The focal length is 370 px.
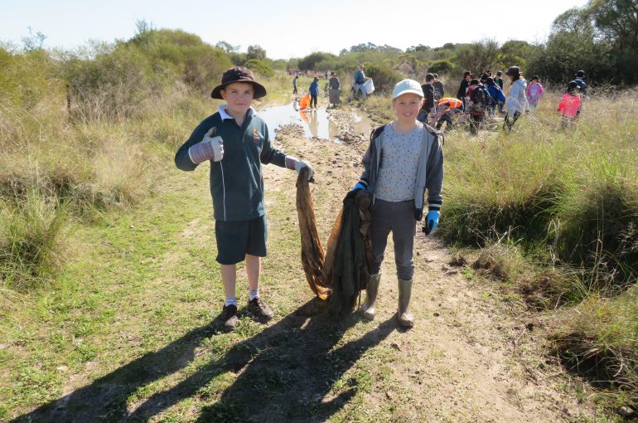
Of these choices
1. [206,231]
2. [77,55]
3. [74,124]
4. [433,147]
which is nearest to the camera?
[433,147]

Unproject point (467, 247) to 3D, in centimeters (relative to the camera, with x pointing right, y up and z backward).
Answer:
(184, -44, -451)

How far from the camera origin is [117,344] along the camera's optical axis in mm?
2943

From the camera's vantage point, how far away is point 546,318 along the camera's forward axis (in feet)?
10.4

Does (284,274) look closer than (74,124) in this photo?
Yes

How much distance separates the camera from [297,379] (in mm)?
2617

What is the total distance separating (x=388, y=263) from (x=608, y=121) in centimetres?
385

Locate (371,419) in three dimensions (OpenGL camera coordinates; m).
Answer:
(0.34, -1.33, -2.34)

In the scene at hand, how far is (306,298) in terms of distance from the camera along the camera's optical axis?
3621 mm

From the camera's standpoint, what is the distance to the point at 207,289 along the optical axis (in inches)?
147

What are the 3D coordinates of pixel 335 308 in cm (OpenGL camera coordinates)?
(15, -86, -322)

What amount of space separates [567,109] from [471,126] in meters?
1.98

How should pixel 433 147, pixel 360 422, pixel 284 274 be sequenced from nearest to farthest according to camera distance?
1. pixel 360 422
2. pixel 433 147
3. pixel 284 274

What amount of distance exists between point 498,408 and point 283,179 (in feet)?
18.2

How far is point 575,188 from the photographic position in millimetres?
4059

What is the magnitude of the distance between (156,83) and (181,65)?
4.59 meters

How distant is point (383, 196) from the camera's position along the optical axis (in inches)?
115

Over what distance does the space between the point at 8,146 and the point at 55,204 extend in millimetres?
1616

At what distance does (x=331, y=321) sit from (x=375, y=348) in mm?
480

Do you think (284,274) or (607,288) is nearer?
(607,288)

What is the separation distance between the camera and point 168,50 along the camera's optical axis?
16.0 metres

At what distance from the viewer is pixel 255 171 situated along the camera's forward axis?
9.47 ft

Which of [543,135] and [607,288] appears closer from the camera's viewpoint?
[607,288]
